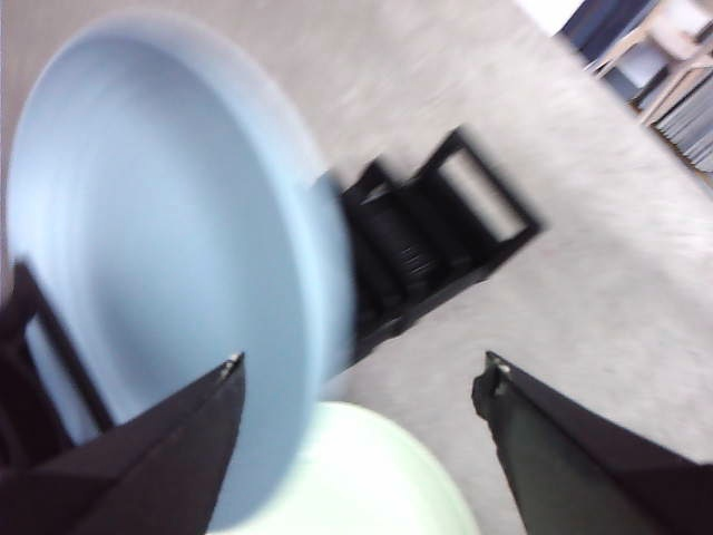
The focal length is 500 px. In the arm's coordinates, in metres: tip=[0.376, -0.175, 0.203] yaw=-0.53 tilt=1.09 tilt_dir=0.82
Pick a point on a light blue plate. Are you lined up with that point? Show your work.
Light blue plate: pixel (174, 223)
Spot straight below the gripper: (294, 450)
Error right in the image ≈ -0.061 m
Error up in the image ≈ 0.095 m
Image right, in the arm's axes = (cos(yaw), sin(yaw)) = (cos(-0.53), sin(-0.53)) = (0.863, -0.506)
Image up, in the arm's axes = (-sin(yaw), cos(yaw)) = (0.506, 0.863)
Move = error right · image right + error up · image up = -0.061 · (0.863, -0.506) + 0.095 · (0.506, 0.863) = (-0.005, 0.113) m
New position = tip + move = (0.376, -0.175) + (-0.005, 0.113) = (0.371, -0.062) m
Distance to move = √((-0.005)² + 0.113²) = 0.113 m
Lined up (within 0.02 m)? 0.113 ≥ 0.02, so no
